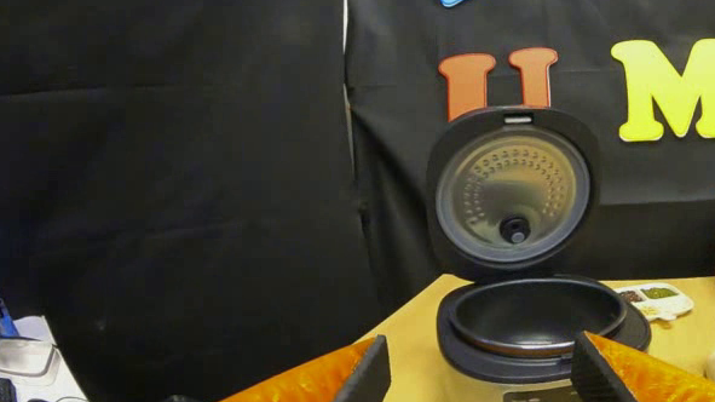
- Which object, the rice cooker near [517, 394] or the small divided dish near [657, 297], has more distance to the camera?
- The small divided dish.
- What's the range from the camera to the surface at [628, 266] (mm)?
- 744 millimetres.
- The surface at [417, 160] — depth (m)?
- 1.002 metres.
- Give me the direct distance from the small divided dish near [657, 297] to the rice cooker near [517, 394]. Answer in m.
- 0.468 metres.
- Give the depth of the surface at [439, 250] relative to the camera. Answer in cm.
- 48.1 centimetres.
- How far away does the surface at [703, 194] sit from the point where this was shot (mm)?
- 614 millimetres.
